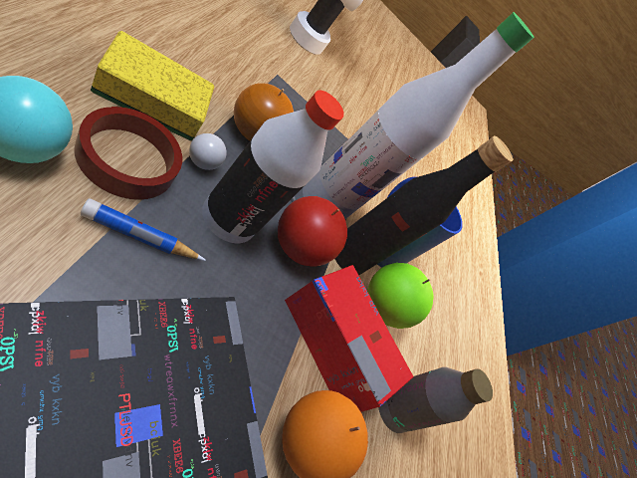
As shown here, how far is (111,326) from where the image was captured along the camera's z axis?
306 mm

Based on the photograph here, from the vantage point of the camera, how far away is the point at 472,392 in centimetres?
37.0

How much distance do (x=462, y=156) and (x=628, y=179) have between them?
2.341 ft

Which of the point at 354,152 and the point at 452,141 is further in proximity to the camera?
the point at 452,141

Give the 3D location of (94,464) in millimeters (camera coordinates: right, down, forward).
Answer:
(-146, 147, 259)

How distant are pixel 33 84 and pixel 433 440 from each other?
524 millimetres

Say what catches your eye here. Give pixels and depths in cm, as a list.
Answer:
- box (348, 339): 38.4 cm
- ball (207, 151): 42.3 cm
- bottle (418, 207): 42.3 cm

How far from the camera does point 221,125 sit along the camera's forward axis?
1.660ft

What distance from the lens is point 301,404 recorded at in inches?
13.29

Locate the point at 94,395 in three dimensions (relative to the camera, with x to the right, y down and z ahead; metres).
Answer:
(-0.156, 0.109, 0.277)

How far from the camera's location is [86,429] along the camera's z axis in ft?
0.87

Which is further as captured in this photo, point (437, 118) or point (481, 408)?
point (481, 408)

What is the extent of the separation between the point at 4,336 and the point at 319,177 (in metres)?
0.36

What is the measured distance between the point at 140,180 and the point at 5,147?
10.0 centimetres

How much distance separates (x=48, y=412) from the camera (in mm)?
258

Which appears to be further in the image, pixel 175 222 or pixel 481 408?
pixel 481 408

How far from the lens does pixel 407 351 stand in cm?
51.4

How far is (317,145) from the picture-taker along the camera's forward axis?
338mm
